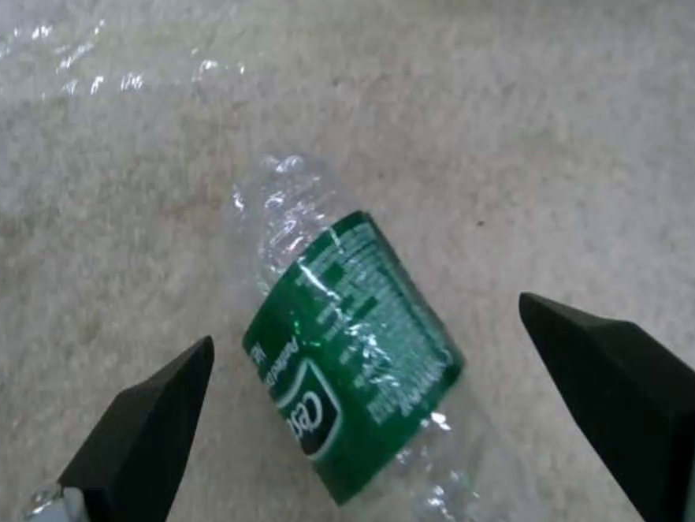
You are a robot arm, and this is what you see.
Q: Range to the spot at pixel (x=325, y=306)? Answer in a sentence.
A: The spot at pixel (x=325, y=306) lies at roughly 10.5 cm from the camera.
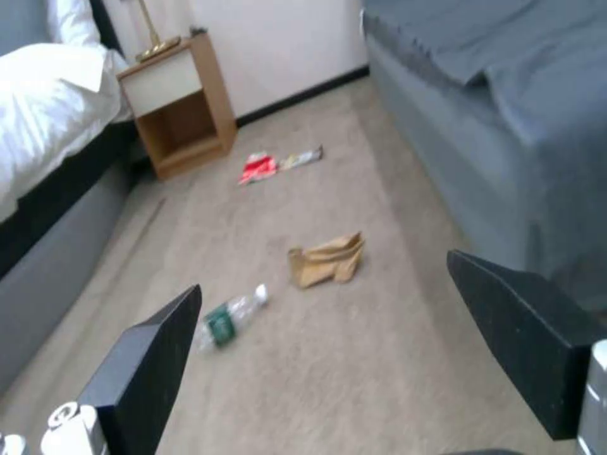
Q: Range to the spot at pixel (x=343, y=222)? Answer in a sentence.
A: The spot at pixel (x=343, y=222) lies at roughly 87.6 cm from the camera.
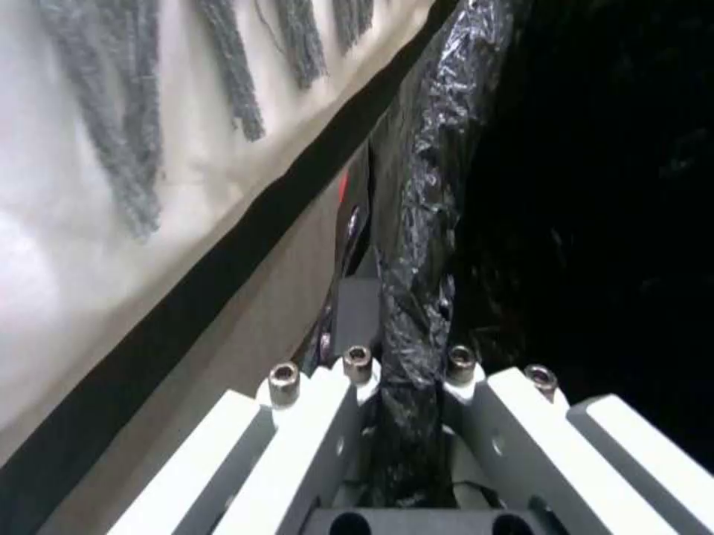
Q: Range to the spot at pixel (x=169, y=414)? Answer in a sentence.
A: The spot at pixel (x=169, y=414) lies at roughly 31.7 cm from the camera.
